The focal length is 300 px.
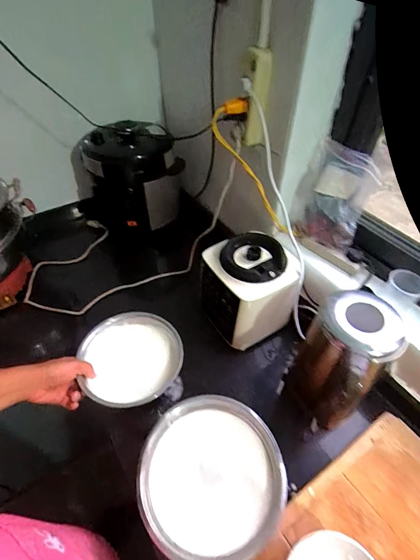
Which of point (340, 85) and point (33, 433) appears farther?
point (33, 433)

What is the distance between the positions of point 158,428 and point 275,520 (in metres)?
0.233

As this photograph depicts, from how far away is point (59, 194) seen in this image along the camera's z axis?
1133 millimetres

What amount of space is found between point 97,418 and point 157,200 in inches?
34.85

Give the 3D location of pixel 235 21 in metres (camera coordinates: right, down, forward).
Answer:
(0.060, -0.598, 0.701)

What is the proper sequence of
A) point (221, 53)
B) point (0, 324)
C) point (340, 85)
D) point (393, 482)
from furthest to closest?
point (0, 324)
point (221, 53)
point (340, 85)
point (393, 482)

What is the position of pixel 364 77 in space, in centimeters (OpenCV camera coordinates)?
(28.7, -37.7, 56.2)

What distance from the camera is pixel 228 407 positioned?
578mm

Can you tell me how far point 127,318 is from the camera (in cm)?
68.6

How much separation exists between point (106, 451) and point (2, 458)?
0.353 m

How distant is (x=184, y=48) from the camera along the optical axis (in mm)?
911

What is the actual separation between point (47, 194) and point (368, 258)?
1.100 metres

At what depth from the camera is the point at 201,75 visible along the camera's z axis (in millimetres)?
1050

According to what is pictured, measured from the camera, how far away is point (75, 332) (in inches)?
42.52

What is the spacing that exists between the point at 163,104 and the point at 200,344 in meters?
0.906

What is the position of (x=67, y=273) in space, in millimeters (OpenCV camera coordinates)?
(-460, -21, 973)

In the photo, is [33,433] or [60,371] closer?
[60,371]

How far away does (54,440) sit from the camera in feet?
3.753

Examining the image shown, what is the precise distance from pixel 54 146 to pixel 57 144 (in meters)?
0.015

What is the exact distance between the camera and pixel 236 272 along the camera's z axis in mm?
626

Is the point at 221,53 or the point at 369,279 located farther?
the point at 221,53

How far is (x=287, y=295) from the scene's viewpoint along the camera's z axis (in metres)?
0.647

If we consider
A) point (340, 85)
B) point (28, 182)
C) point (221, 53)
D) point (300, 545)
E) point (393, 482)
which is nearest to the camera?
point (300, 545)
